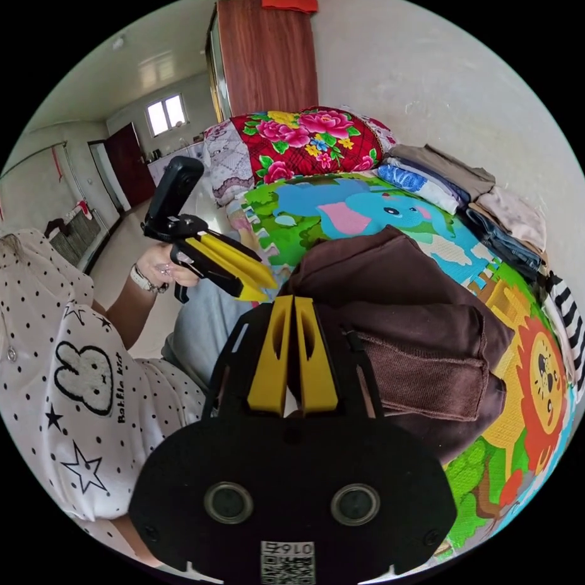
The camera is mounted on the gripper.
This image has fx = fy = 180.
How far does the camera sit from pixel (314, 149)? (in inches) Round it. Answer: around 26 inches
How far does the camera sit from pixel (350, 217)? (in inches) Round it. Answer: around 18 inches
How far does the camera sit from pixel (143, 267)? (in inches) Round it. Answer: around 8 inches
